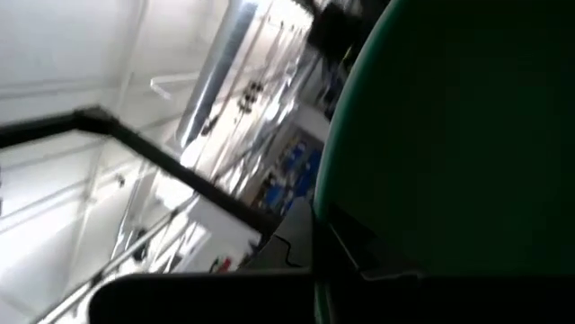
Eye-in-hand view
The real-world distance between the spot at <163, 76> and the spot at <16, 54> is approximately 52.0 inches.
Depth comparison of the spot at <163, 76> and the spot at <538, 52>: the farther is the spot at <163, 76>.
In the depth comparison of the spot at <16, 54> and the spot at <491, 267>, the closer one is the spot at <491, 267>.
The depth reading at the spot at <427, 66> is 4.8 inches.
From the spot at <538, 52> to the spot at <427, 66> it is 2.3 inches.
